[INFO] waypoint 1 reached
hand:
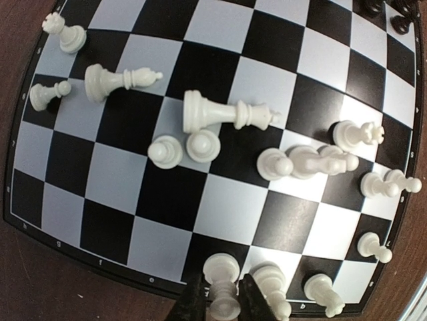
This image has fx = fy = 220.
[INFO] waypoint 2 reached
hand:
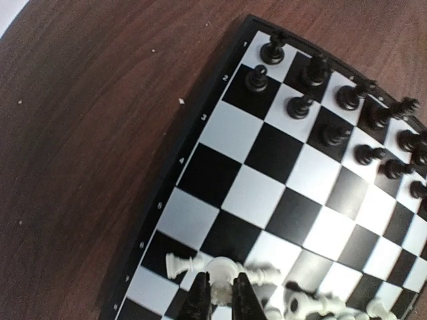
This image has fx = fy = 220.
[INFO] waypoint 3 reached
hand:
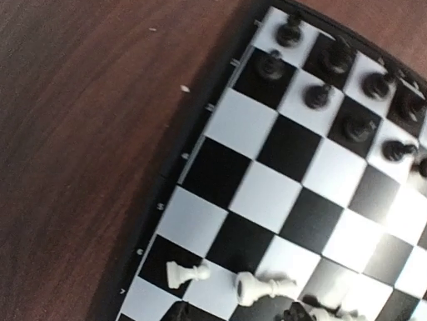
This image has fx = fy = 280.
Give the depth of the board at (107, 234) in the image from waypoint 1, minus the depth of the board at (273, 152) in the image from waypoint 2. -0.033 m.
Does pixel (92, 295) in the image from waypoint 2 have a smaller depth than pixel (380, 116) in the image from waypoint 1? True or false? False.
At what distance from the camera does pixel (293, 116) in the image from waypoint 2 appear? Roughly 0.140 m.
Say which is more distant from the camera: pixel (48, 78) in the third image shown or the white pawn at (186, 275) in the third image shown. Pixel (48, 78) in the third image shown.
